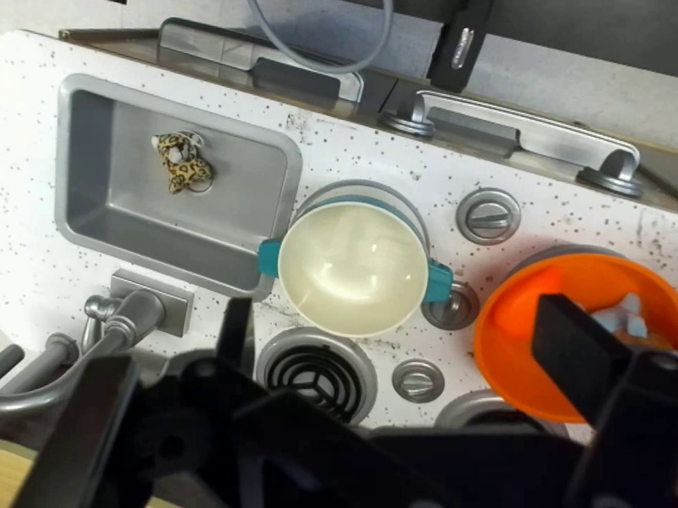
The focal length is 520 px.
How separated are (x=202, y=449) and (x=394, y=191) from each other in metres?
0.390

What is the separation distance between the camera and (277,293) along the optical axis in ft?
1.792

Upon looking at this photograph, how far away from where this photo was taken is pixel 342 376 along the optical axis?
540mm

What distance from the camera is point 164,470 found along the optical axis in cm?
9.8

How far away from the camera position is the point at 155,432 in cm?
9.7

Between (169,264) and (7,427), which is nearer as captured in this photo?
(7,427)

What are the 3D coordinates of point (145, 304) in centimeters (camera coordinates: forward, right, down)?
(56.0, -21.4, 5.6)

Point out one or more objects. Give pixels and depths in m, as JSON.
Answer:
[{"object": "orange bowl", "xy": [514, 353], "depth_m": 0.456}, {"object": "stove", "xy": [383, 353], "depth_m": 0.530}]

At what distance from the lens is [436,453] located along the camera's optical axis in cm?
8.9

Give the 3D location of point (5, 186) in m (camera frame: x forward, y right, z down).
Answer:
(0.576, -0.385, -0.078)

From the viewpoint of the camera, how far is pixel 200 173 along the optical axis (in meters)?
0.581

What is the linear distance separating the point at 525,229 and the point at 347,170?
6.54 inches

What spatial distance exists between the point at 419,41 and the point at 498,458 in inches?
35.36

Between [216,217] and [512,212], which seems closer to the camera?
[512,212]

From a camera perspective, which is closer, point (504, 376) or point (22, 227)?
point (504, 376)

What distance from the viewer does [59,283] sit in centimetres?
61.6

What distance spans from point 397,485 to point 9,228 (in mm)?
663

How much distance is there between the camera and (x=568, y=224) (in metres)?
0.458
